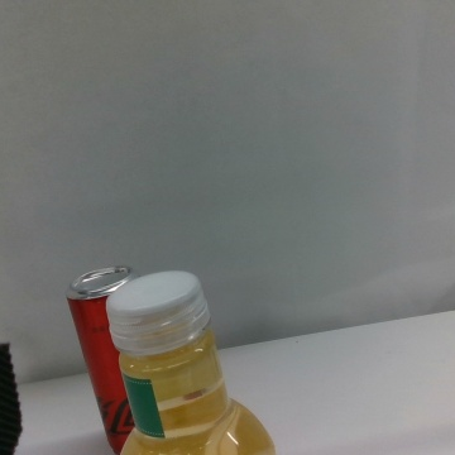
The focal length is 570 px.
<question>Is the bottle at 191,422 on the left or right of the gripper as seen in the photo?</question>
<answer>The answer is left.</answer>
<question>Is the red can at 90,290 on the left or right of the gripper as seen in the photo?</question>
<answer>The answer is left.</answer>
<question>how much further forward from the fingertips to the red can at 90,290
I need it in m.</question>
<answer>Close to 0.286 m.</answer>
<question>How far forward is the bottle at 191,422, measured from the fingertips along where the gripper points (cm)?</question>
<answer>Roughly 8.0 cm.</answer>
